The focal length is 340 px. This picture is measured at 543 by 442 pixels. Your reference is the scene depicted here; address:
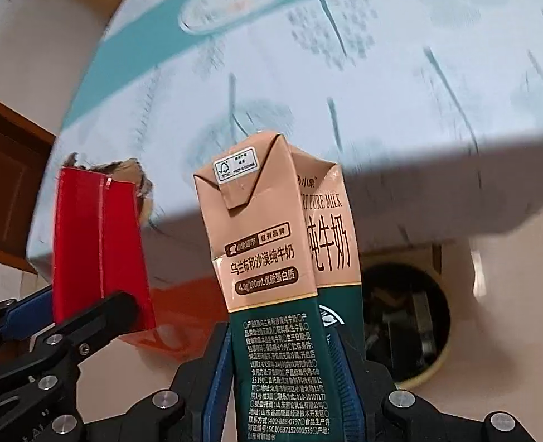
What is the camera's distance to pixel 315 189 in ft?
0.48

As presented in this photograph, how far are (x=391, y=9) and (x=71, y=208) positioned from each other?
0.31 metres

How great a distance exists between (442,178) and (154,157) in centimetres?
26.1

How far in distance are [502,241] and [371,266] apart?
1.323 feet

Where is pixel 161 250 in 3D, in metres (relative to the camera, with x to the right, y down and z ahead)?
(-0.115, 0.030, 0.345)

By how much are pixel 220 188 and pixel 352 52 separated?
203 millimetres

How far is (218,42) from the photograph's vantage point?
0.35m

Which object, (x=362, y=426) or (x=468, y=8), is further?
(x=468, y=8)

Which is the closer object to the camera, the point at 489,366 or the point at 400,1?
the point at 400,1

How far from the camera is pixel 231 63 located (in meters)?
0.33

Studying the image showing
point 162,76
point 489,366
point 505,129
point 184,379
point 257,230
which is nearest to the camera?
point 184,379

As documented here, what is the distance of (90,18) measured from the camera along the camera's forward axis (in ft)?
8.37

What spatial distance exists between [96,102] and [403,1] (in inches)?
16.85

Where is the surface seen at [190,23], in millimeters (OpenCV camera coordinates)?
(-112, -274, 407)

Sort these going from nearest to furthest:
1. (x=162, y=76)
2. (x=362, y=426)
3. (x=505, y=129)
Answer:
(x=362, y=426) < (x=505, y=129) < (x=162, y=76)

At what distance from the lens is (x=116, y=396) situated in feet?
3.79

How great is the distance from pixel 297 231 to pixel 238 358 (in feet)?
0.17

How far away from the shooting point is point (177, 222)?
293 millimetres

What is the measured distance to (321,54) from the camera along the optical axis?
0.28 meters

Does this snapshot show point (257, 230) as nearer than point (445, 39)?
Yes

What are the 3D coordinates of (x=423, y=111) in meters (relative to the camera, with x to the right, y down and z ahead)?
(0.106, -0.078, 0.216)

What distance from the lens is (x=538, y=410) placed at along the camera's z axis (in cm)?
54.8

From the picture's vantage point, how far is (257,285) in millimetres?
125
